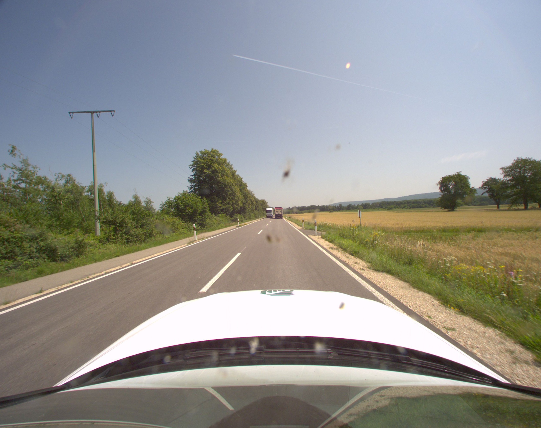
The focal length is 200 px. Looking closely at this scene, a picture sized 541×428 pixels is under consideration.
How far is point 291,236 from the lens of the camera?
13.9m

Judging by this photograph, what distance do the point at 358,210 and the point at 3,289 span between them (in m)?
16.9

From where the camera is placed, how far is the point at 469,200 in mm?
73498

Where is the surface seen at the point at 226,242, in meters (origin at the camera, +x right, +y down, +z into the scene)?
(-2.78, 1.69, 11.69)

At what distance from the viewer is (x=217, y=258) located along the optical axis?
7.26 m

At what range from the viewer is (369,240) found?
942cm

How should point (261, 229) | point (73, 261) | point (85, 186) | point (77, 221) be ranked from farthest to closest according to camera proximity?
point (85, 186) → point (77, 221) → point (261, 229) → point (73, 261)

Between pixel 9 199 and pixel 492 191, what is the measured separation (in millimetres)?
117587

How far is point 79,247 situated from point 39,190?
81.1ft

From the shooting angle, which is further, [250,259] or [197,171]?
[197,171]

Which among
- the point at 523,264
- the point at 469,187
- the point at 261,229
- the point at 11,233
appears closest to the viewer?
the point at 523,264

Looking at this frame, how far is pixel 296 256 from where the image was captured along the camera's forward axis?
23.6ft

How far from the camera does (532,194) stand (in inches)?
2131

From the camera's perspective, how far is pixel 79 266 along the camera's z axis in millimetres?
8604

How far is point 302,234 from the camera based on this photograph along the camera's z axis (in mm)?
14521

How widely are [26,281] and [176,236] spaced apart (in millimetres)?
11730

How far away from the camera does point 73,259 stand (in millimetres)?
9301

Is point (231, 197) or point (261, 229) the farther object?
point (231, 197)

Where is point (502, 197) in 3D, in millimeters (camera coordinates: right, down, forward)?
(67362, -4532, 59888)

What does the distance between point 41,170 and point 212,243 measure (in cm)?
3129

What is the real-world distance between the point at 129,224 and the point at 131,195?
4459cm

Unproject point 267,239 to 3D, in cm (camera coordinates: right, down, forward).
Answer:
(-40, 157, 1220)

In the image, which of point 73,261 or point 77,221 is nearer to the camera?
point 73,261
